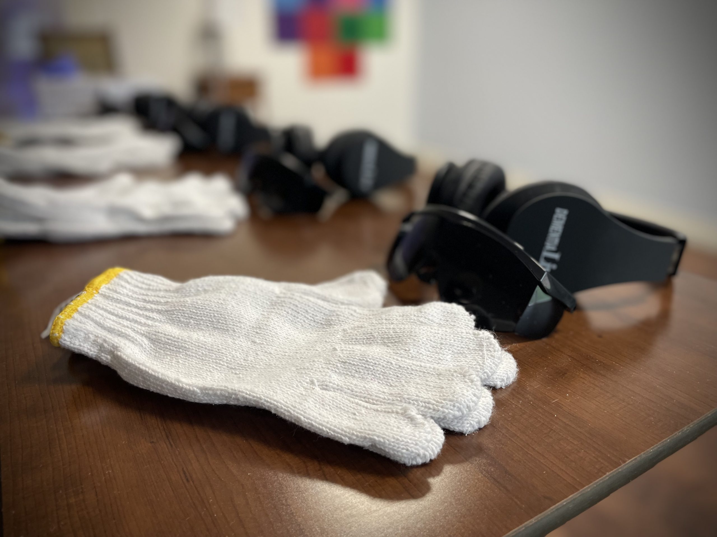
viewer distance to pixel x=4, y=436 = 291 millimeters
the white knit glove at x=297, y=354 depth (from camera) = 319 millimeters
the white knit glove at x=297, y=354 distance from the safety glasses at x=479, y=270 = 108 millimeters
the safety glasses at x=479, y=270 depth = 361 millimeters
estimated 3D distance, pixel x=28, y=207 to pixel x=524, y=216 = 365 millimeters
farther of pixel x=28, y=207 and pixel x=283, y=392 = pixel x=28, y=207
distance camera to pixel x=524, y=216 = 359 millimeters
